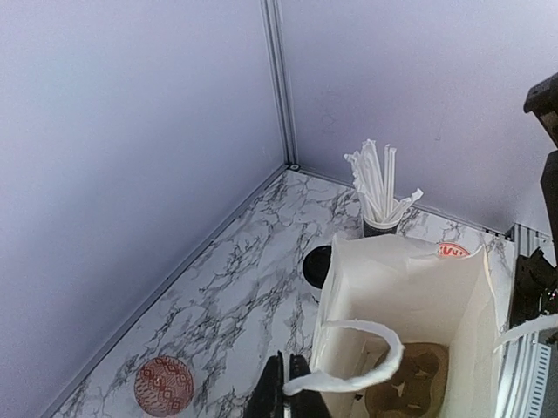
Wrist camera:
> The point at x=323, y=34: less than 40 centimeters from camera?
No.
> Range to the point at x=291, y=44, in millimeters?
705 millimeters.
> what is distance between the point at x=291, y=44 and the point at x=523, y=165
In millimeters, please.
671 millimeters.
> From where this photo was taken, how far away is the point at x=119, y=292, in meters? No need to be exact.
0.56 meters.
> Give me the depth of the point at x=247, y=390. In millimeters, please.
458 millimeters.
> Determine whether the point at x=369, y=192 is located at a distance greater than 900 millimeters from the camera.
No.
